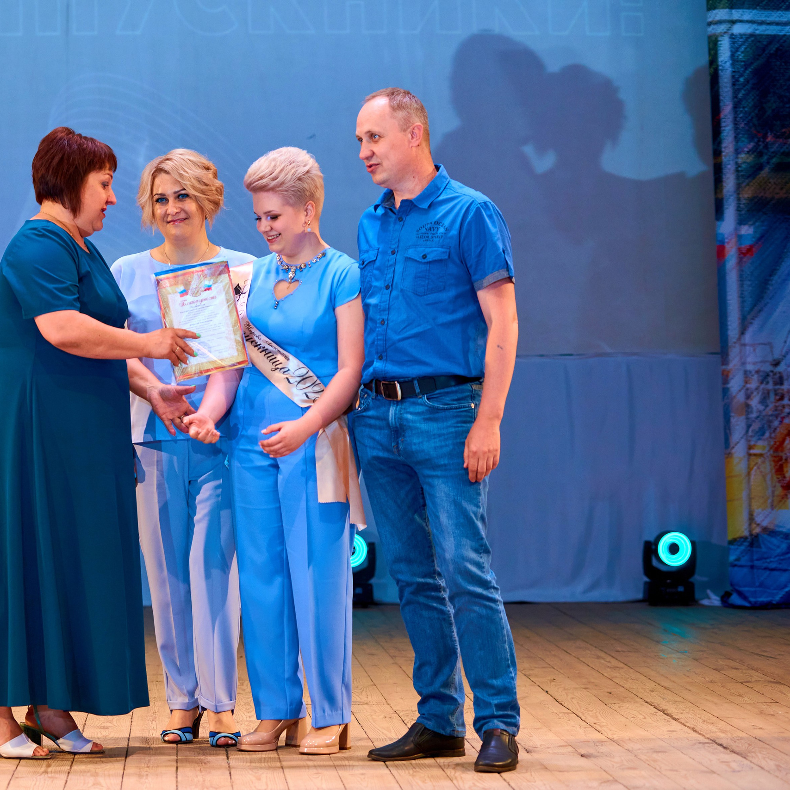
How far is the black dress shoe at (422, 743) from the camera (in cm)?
678.6
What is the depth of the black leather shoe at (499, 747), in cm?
661.1
